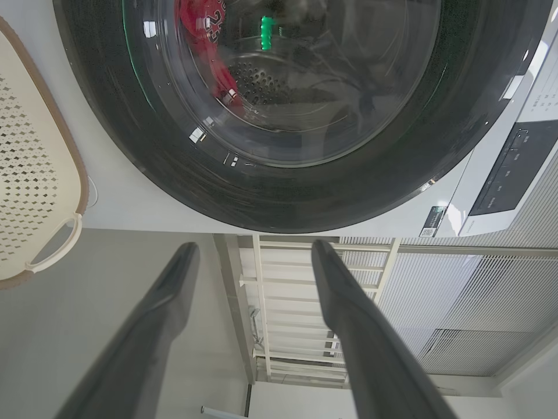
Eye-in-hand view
the point at column 294, row 329 depth (from camera): 242 cm
the point at column 488, row 46 depth (from camera): 30 cm
the point at column 243, row 119 depth (from camera): 46 cm
the point at column 477, row 222 depth (from camera): 49 cm
the point at column 32, row 90 depth (from camera): 36 cm
the point at column 420, row 196 depth (from camera): 47 cm
the point at column 552, row 291 depth value: 179 cm
